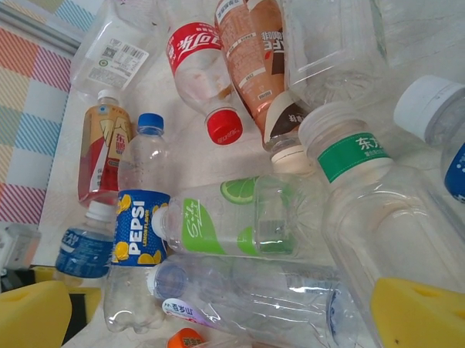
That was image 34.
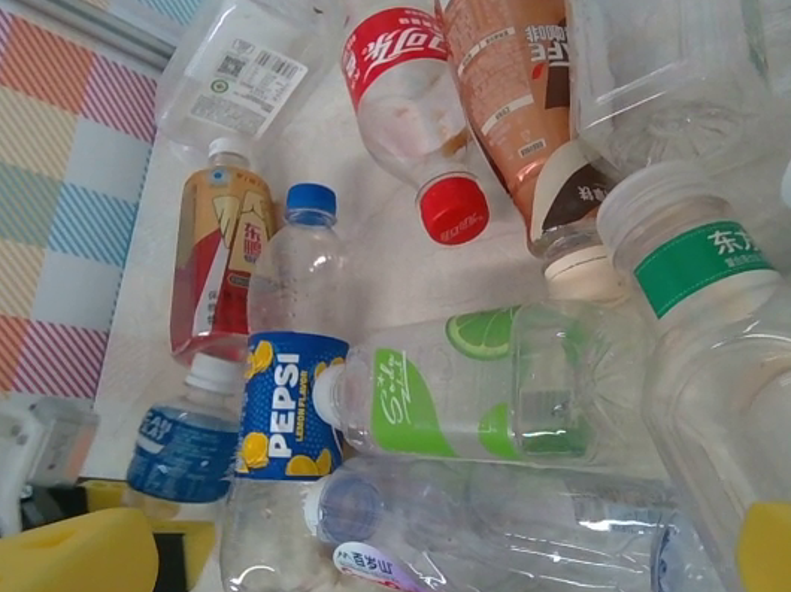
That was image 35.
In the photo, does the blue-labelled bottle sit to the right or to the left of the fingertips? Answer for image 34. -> Left.
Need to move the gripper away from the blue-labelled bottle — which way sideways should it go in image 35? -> Right.
